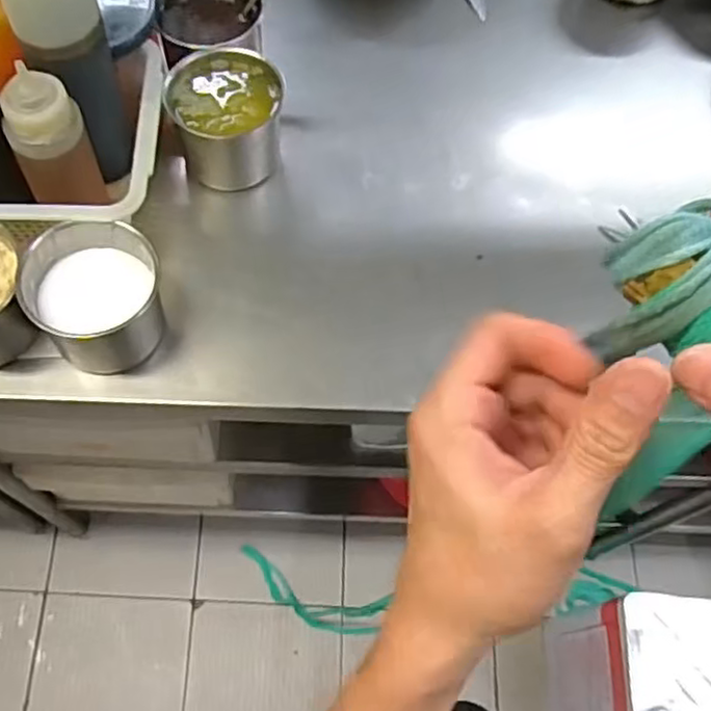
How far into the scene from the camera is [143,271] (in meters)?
0.624

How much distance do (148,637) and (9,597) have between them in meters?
0.298

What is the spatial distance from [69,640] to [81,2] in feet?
3.854

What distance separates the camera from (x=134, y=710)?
4.135ft

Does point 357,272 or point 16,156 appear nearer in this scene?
point 16,156

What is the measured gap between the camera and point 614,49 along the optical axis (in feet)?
2.999

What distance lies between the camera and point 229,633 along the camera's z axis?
4.383 feet

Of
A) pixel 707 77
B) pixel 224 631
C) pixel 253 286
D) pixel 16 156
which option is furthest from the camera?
pixel 224 631

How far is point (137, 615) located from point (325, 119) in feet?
3.363

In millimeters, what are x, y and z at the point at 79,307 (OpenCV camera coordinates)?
(-247, -43, 605)

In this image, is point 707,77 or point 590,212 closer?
point 590,212

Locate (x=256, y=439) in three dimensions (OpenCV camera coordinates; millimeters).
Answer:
(-145, 122, 986)

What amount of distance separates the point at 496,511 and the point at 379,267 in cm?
50.8

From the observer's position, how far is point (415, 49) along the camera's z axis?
89.5 cm

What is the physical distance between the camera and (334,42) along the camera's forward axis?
900mm

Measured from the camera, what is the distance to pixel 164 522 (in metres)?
1.382

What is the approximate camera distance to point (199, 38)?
76.6cm

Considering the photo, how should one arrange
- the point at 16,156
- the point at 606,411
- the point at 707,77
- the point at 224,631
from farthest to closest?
1. the point at 224,631
2. the point at 707,77
3. the point at 16,156
4. the point at 606,411

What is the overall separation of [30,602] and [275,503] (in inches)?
21.15

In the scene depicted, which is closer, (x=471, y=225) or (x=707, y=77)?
(x=471, y=225)

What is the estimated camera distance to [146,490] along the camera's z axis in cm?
106.5

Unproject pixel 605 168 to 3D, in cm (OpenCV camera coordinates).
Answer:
(27.2, -20.3, 81.6)

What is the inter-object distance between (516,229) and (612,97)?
23.7 centimetres
